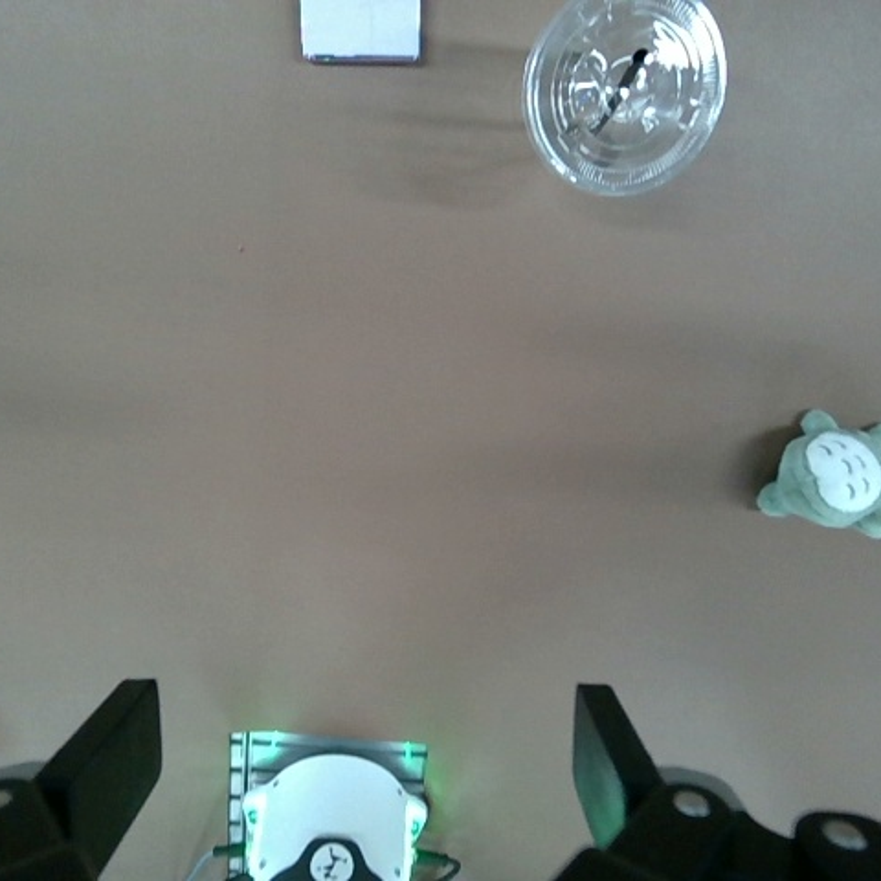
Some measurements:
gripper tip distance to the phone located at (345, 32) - 43 centimetres
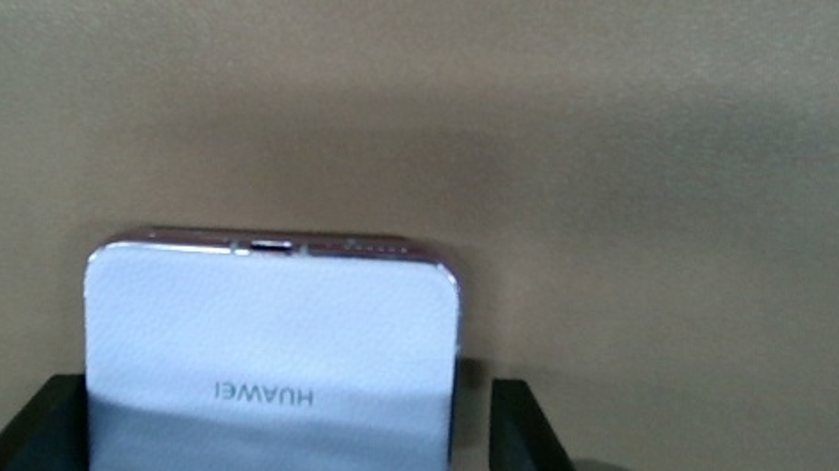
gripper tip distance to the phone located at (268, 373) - 3 centimetres
